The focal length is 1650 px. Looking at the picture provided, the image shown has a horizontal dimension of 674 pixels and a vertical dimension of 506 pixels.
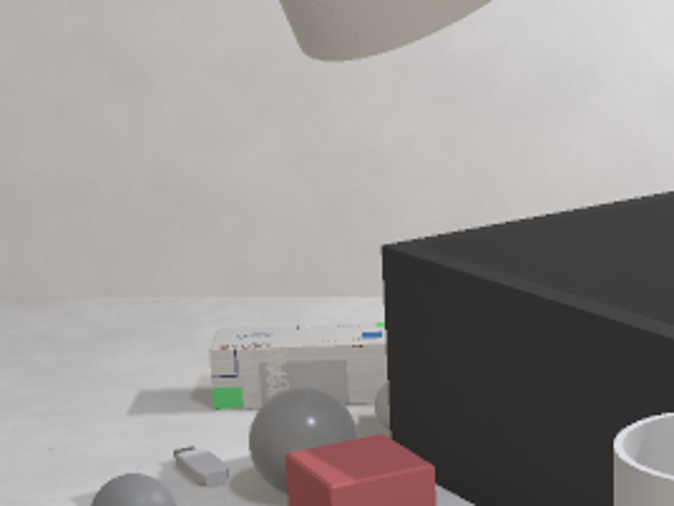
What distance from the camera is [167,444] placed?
94.2 centimetres

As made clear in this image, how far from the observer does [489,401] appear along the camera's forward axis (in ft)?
2.628

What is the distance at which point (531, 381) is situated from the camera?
76.6cm

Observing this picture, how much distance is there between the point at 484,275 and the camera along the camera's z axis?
0.793m

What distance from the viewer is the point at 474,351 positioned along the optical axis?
31.73 inches

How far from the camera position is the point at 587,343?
2.377 feet

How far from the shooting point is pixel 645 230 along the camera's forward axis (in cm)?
93.8

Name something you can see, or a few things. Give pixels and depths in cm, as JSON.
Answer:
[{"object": "ball", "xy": [295, 429], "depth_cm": 82.3}]
